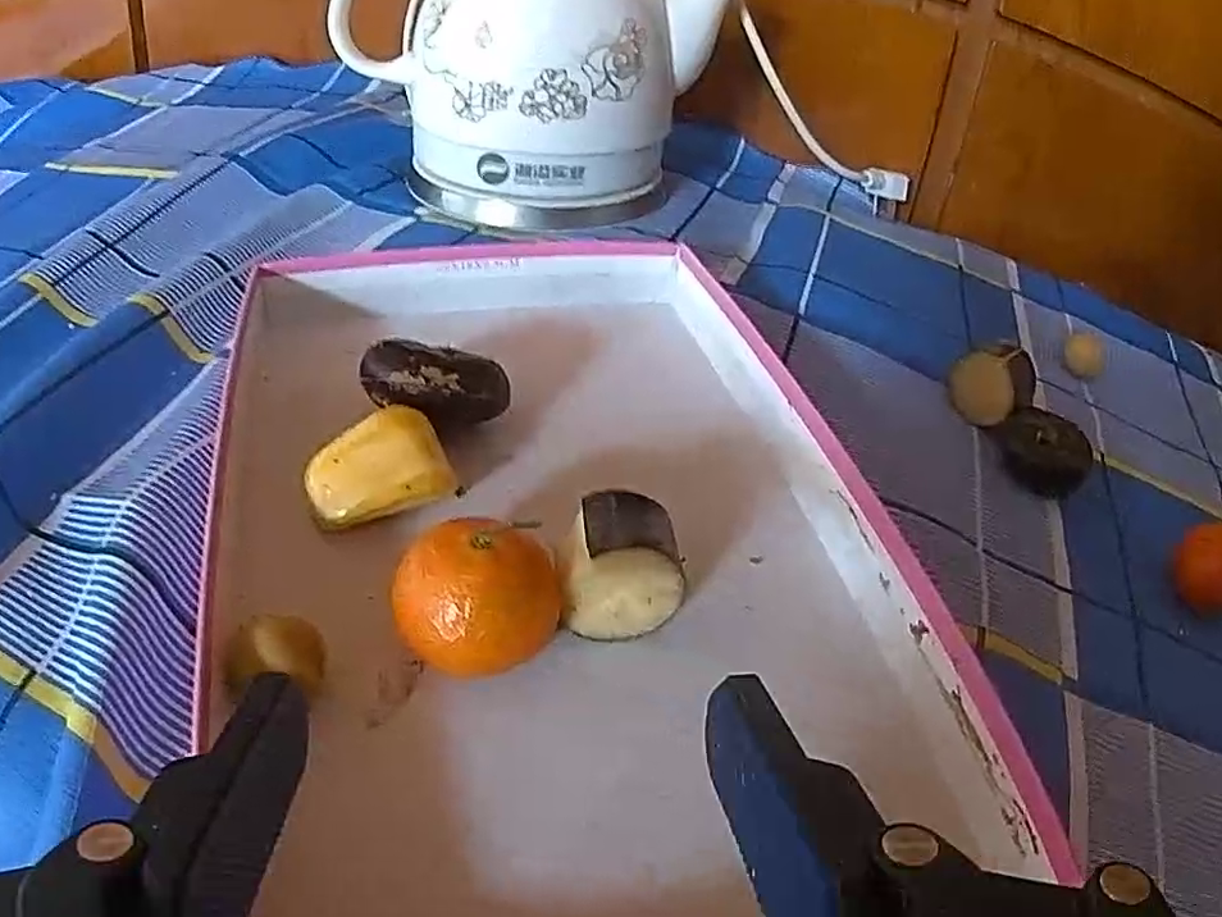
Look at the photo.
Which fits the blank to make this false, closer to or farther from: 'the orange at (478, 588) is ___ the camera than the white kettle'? Farther from.
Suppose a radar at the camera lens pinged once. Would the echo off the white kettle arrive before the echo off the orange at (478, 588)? No.
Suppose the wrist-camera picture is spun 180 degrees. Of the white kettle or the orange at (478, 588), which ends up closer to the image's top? The orange.
